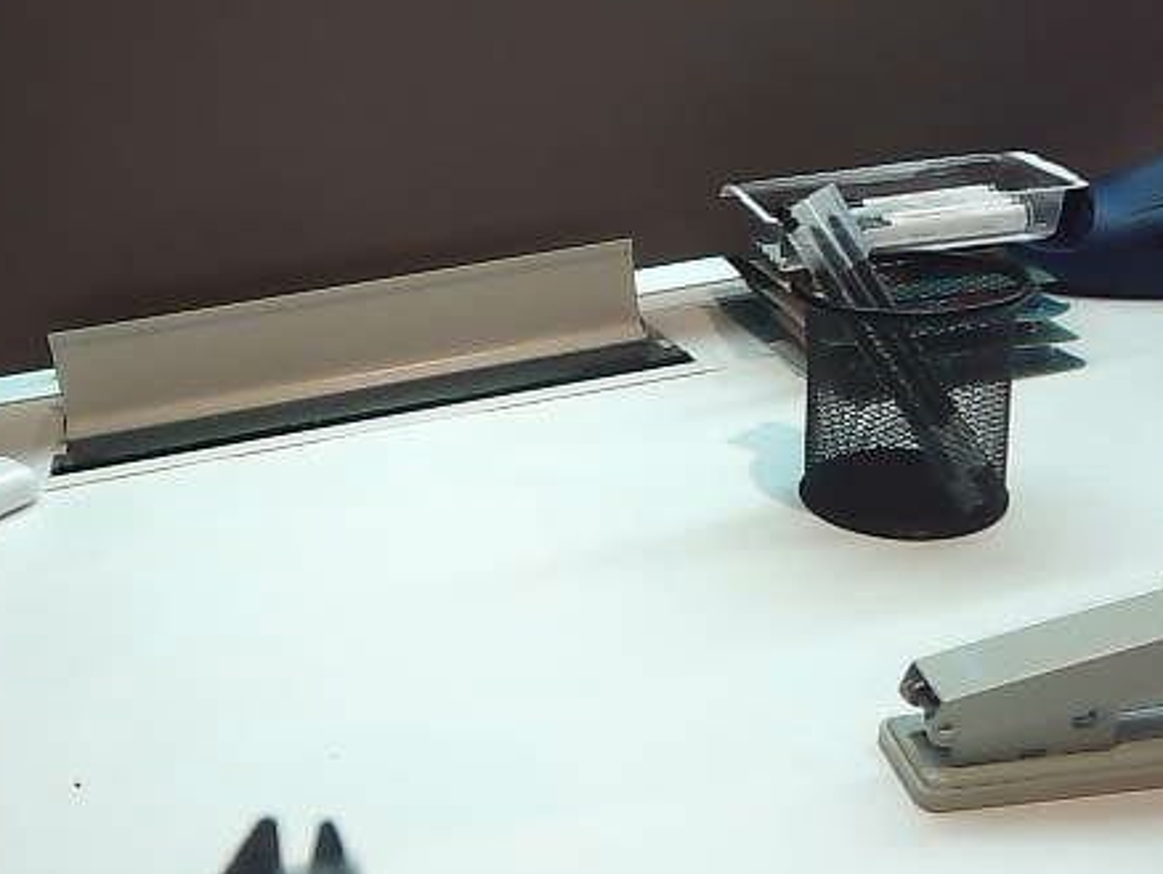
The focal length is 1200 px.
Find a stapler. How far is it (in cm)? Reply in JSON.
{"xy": [1097, 699], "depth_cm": 34.7}
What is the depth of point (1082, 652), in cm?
34.7
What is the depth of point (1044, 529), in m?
0.488
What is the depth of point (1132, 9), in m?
0.815
